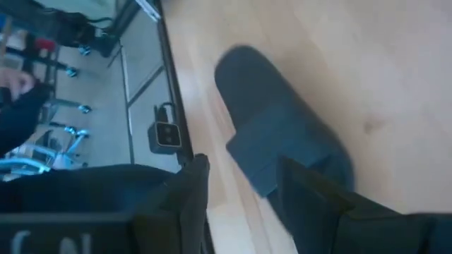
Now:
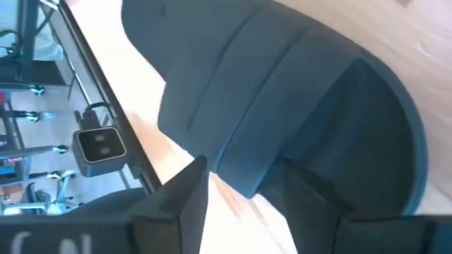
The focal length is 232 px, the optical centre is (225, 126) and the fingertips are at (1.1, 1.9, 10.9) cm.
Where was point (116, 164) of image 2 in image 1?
[171, 150]
